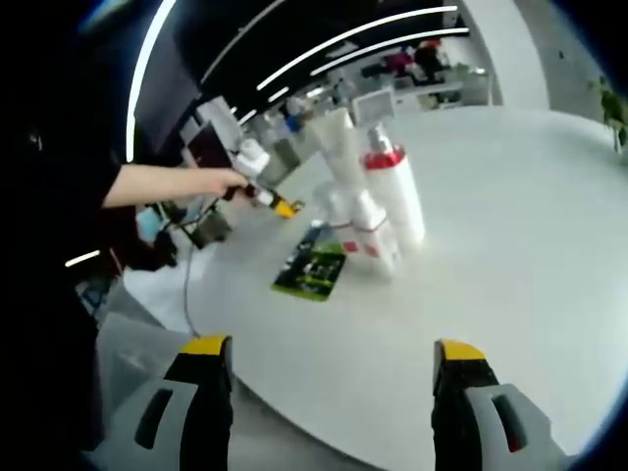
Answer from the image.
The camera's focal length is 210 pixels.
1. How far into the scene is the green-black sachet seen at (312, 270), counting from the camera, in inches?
12.1 inches
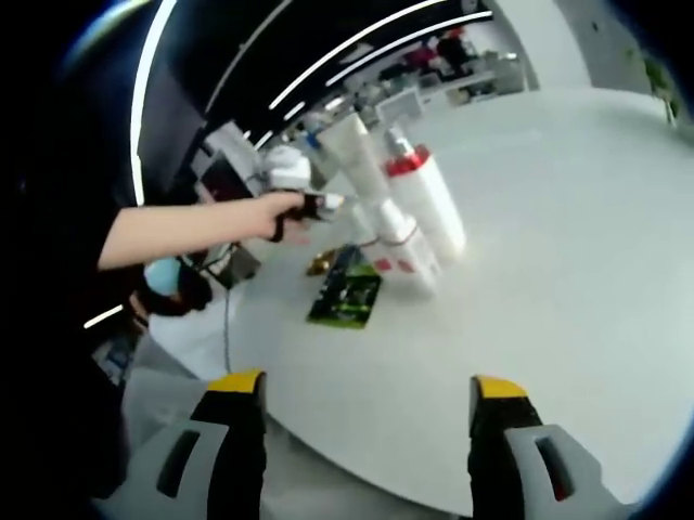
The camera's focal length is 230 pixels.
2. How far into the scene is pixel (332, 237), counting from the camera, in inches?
18.6 inches
